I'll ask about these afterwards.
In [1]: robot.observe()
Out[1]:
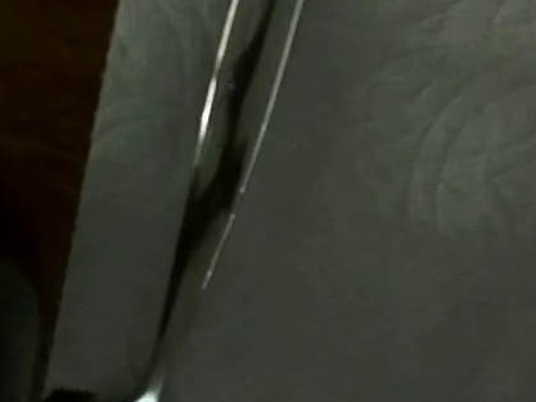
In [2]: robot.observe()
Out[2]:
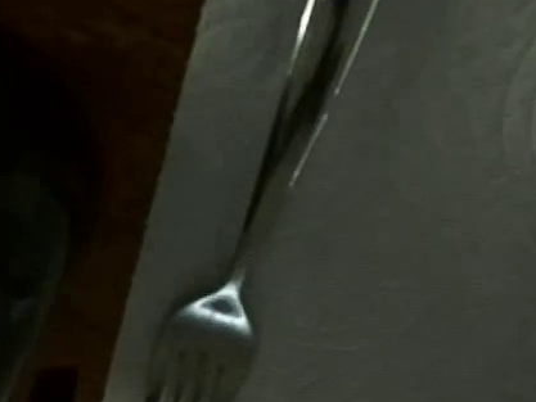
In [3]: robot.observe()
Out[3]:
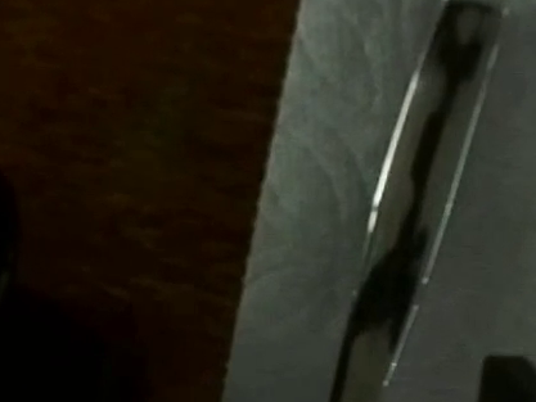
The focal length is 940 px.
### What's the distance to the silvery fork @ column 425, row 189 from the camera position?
Roughly 0.189 m from the viewpoint.

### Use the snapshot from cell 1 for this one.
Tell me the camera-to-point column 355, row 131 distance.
Around 0.210 m.

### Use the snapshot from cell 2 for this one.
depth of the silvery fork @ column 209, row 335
I'd estimate 0.248 m.

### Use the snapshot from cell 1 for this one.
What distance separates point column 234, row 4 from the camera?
I'd say 0.199 m.

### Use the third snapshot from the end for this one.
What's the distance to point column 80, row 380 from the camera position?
Its depth is about 0.222 m.

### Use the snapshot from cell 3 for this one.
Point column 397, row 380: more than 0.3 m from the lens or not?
Nope

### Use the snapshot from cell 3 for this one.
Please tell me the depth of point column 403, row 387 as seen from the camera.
Depth: 0.202 m.

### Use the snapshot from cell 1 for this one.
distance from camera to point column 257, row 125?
The depth is 0.208 m.

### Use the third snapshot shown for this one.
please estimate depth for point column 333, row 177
Point column 333, row 177 sits about 0.191 m away.

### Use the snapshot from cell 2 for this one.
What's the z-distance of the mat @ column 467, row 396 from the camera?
Looks like 0.251 m.

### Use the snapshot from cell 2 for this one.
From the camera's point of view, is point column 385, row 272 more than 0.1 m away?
Yep

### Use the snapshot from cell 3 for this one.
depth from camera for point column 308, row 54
I'd say 0.185 m.

